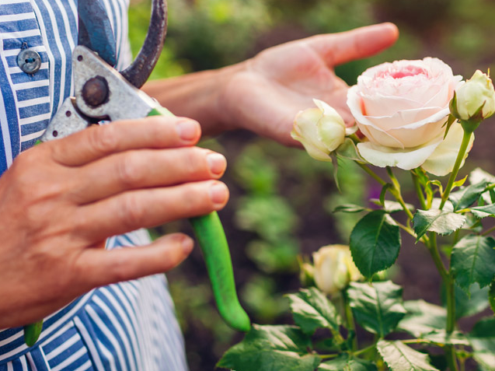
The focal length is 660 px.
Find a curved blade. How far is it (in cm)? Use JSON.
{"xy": [151, 40], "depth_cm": 36.3}
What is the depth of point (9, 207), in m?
0.320
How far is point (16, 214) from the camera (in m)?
0.319
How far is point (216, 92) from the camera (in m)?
0.592
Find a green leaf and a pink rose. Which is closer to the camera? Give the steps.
Green leaf: at (271, 355), depth ≈ 41.6 cm
Pink rose: at (406, 114), depth ≈ 36.2 cm
Compare the depths: 36.2 < 41.6
Closer: pink rose
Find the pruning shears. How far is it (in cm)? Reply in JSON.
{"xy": [130, 104], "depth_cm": 35.2}
